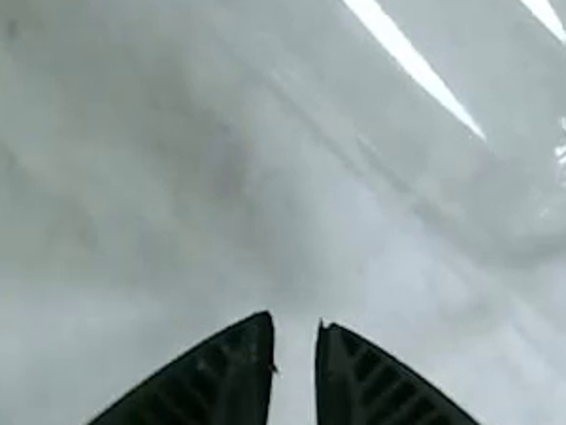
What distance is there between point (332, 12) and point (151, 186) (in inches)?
1.57

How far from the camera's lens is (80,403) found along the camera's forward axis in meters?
0.148

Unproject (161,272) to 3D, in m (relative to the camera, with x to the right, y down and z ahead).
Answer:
(-0.020, 0.010, 0.142)

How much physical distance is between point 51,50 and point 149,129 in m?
0.019

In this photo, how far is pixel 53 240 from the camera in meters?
0.142

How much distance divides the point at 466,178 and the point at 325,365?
0.119 feet

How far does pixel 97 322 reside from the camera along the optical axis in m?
0.145

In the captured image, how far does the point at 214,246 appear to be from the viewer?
140mm

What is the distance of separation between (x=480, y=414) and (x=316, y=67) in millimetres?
64

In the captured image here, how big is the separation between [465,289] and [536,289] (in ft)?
0.038

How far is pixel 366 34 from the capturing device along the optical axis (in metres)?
0.127

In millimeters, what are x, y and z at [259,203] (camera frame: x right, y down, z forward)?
(-4, -1, 136)

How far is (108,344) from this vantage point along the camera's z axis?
0.146 meters

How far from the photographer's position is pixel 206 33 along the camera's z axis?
132 millimetres

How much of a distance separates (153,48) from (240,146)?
0.065ft

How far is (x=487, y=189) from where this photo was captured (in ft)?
0.429

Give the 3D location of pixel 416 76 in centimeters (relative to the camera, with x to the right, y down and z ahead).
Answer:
(2.0, -2.0, 12.7)

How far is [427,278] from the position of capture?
0.445 ft
